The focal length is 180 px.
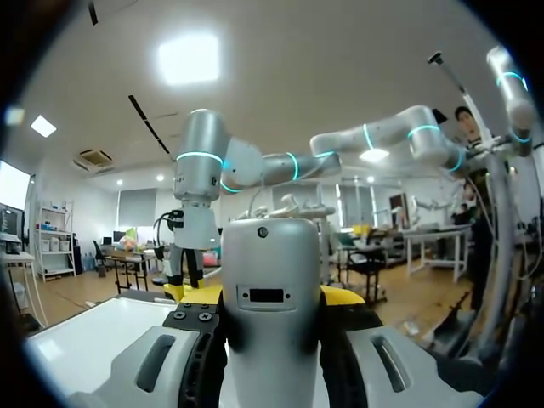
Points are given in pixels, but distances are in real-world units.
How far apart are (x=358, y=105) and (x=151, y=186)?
18.275 ft

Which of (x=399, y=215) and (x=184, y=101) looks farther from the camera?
(x=399, y=215)

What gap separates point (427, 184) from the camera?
3913mm

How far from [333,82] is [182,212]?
2330 mm

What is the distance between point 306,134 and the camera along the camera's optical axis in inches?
119.93

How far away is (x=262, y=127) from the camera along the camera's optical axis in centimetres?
276.5

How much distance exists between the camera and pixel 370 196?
16.753ft

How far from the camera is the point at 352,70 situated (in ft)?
4.94

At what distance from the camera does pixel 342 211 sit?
17.311ft

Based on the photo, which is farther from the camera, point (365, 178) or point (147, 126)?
point (365, 178)

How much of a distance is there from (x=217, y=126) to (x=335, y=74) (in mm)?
2085

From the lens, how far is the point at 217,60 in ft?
4.11

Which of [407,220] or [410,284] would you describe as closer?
[410,284]

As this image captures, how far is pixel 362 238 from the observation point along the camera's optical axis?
4.40 meters

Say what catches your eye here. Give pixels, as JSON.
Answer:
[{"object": "probe", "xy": [270, 315]}]

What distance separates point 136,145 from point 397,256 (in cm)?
618.5

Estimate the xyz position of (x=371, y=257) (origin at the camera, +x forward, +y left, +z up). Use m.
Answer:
(1.995, -1.196, -0.604)

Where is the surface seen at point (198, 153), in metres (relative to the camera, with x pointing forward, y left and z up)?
(0.303, 0.145, 0.106)
